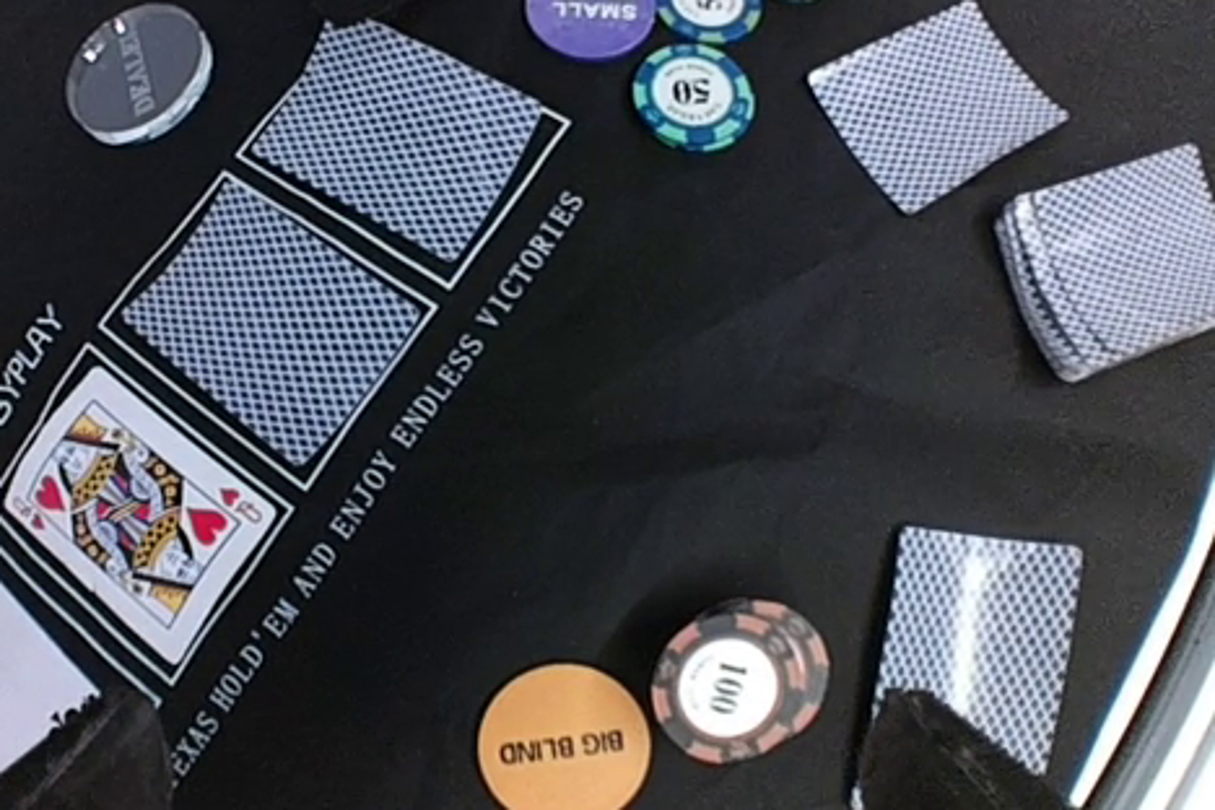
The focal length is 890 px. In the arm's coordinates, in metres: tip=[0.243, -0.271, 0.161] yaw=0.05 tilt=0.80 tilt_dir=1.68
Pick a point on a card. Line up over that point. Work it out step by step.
Card: at (151, 525)
Spot straight below the gripper: (545, 667)
Offset right in the picture ≈ -0.122 m
Offset up in the picture ≈ 0.037 m
Picture right, in the arm's axes = (cos(yaw), sin(yaw)) = (cos(0.05), sin(0.05)) = (0.999, 0.050)
Picture up, in the arm's axes = (-sin(yaw), cos(yaw)) = (-0.050, 0.999)
Move = offset right × picture right + offset up × picture up = -0.122 × (0.999, 0.050) + 0.037 × (-0.050, 0.999) = (-0.124, 0.031) m
Goal = tip + move = (0.243, -0.271) + (-0.124, 0.031) = (0.119, -0.240) m
Length of the move = √((-0.124)² + 0.031²) = 0.128 m
Lined up before the move (within 0.02 m)? 0.128 ≥ 0.02, so no
